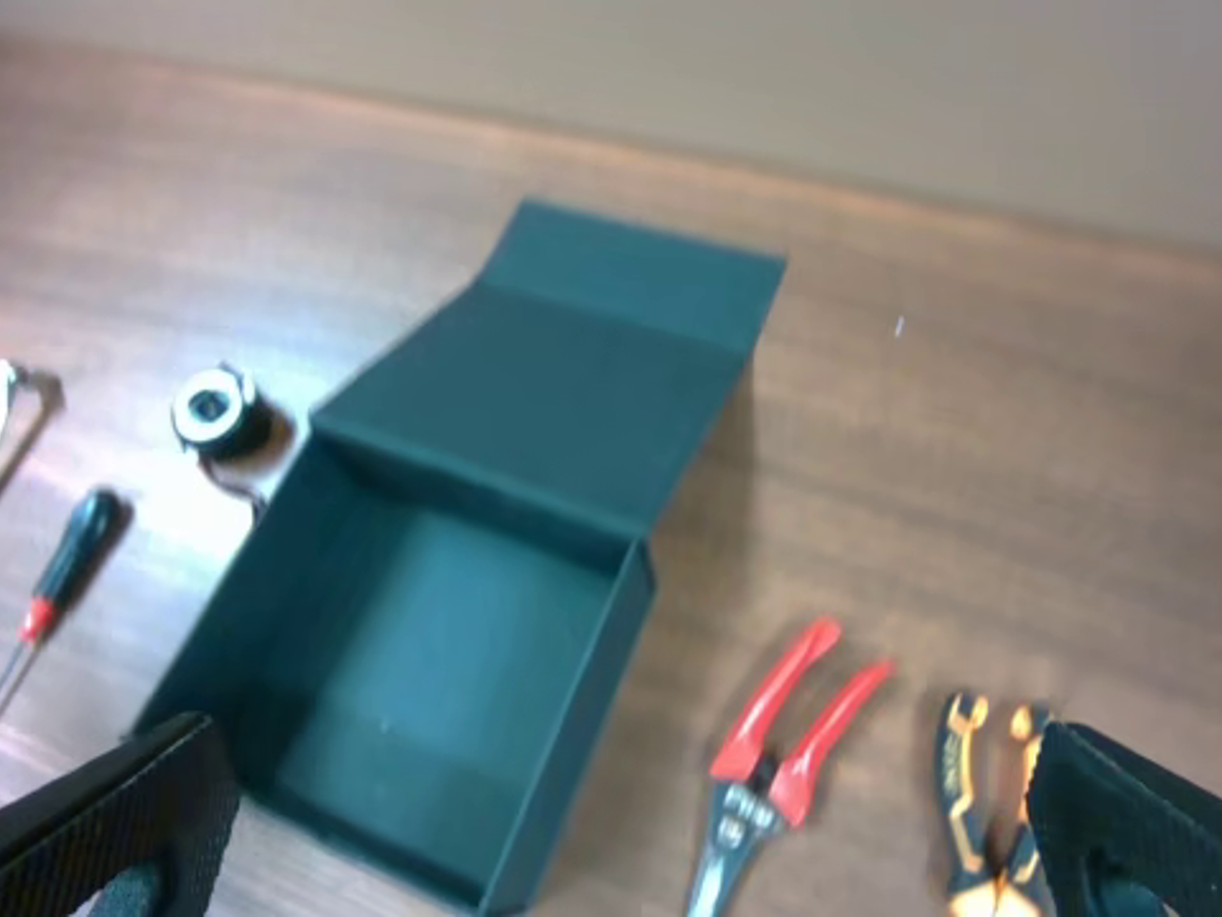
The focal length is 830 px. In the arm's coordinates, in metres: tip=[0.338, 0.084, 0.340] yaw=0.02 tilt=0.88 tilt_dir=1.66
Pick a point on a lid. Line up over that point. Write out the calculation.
Lid: pixel (553, 390)
Where the gripper would land: (695, 833)
Error right in the picture ≈ -0.078 m
Error up in the picture ≈ 0.237 m
Picture right, in the arm's axes = (cos(yaw), sin(yaw)) = (cos(0.02), sin(0.02)) = (1.000, 0.020)
Picture up, in the arm's axes = (-sin(yaw), cos(yaw)) = (-0.020, 1.000)
Move = error right × picture right + error up × picture up = -0.078 × (1.000, 0.020) + 0.237 × (-0.020, 1.000) = (-0.083, 0.235) m
Goal = tip + move = (0.338, 0.084) + (-0.083, 0.235) = (0.255, 0.319) m
Length of the move = √((-0.083)² + 0.235²) = 0.249 m
Lined up to begin with (within 0.02 m)? 0.249 ≥ 0.02, so no
